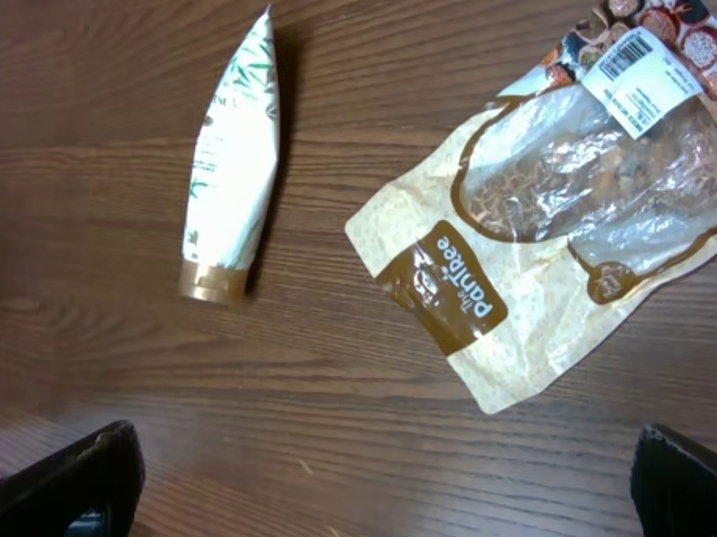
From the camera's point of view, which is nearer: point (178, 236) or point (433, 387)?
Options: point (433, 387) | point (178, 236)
point (433, 387)
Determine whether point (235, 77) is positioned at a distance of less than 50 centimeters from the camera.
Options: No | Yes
Yes
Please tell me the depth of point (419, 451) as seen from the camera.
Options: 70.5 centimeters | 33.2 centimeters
33.2 centimeters
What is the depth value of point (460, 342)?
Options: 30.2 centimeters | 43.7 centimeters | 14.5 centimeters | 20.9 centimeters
30.2 centimeters
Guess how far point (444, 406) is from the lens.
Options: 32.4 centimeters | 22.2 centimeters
32.4 centimeters
